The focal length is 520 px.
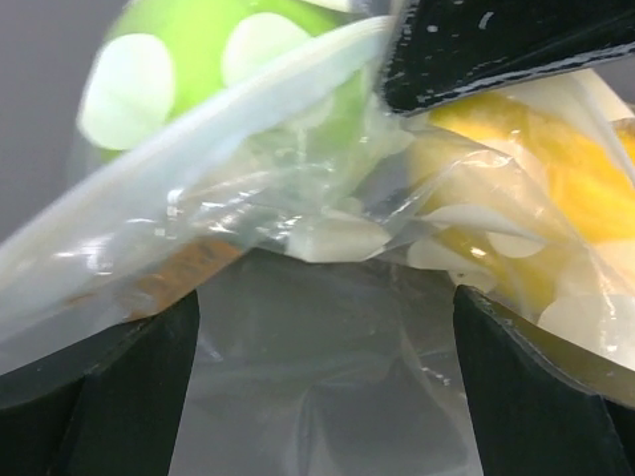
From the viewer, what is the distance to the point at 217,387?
0.612 ft

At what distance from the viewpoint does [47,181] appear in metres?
0.20

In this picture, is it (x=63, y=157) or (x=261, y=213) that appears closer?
(x=261, y=213)

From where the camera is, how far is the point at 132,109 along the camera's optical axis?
0.13m

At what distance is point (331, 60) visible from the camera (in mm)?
124

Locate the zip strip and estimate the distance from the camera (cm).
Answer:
[154,180], 11.9 cm

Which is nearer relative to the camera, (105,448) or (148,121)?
(105,448)

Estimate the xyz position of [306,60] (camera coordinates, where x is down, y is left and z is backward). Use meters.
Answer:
(-0.042, 0.003, -0.122)

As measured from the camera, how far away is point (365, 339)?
187 millimetres

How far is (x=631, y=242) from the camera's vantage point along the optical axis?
5.05 inches

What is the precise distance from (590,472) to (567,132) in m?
0.09

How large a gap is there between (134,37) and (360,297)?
0.11m

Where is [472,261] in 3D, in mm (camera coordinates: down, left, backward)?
(6, -42, -139)

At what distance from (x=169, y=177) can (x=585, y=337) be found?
108 millimetres

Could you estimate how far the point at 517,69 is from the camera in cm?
11.6

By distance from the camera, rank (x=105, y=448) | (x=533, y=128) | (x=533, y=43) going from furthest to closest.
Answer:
(x=533, y=128) → (x=533, y=43) → (x=105, y=448)

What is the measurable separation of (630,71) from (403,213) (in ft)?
0.42

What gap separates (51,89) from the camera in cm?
20.8
